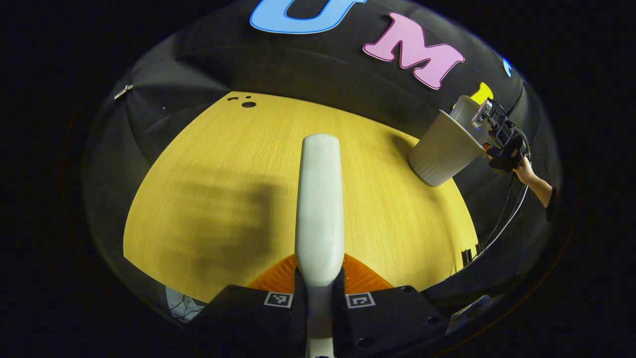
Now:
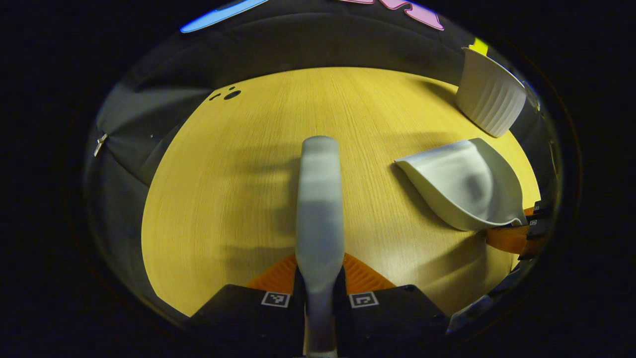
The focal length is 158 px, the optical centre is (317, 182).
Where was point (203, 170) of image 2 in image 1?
[223, 156]
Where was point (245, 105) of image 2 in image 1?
[260, 118]
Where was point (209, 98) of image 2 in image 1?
[228, 98]
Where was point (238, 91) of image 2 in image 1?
[254, 103]
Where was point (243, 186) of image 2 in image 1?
[256, 175]
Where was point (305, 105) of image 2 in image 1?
[303, 135]
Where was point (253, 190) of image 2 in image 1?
[262, 179]
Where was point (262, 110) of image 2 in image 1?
[273, 128]
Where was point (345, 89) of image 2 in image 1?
[331, 130]
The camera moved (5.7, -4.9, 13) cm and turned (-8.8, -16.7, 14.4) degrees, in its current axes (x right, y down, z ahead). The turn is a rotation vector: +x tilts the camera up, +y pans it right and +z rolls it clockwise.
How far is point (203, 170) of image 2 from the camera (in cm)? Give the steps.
Same point in image 1: (223, 156)
Lens distortion: too large to triangulate
Depth ~ 21.0 cm
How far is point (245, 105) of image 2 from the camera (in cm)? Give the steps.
Same point in image 1: (260, 118)
Lens distortion: too large to triangulate
Depth ~ 28.9 cm
